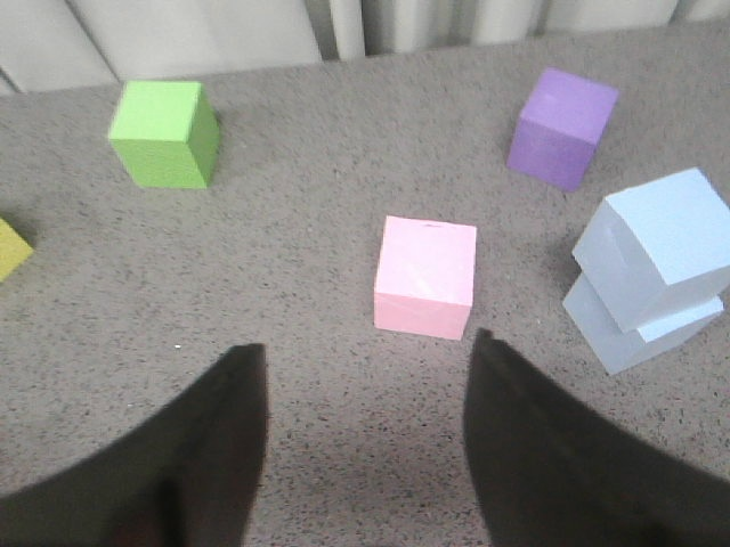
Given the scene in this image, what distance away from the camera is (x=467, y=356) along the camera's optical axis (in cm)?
39.3

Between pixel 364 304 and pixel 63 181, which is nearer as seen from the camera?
pixel 364 304

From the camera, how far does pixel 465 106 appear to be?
51.6 cm

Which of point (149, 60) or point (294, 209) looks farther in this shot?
point (149, 60)

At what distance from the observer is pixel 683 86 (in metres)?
0.52

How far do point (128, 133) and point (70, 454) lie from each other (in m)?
0.23

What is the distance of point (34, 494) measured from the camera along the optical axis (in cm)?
6.4

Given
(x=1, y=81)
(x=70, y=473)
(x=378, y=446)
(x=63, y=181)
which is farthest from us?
(x=1, y=81)

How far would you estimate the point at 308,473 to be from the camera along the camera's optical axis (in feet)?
1.17

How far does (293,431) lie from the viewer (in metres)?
0.37

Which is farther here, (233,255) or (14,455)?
(233,255)

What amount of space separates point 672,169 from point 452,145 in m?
0.18

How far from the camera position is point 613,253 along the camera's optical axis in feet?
1.05

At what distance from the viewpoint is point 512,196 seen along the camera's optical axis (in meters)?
0.46

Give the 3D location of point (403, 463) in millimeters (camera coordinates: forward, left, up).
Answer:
(358, -24, -137)

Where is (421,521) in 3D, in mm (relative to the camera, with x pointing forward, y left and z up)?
(341, -34, -165)

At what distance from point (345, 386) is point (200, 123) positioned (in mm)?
239

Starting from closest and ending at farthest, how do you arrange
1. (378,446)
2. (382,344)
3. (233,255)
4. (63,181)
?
(378,446), (382,344), (233,255), (63,181)

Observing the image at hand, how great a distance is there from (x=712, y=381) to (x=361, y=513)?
0.819 feet

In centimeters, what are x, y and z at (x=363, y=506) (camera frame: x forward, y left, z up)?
(34.6, 0.2, -15.9)

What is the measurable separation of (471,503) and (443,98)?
0.34m

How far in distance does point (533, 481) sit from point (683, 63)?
0.57 metres

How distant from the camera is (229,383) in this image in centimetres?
9.6
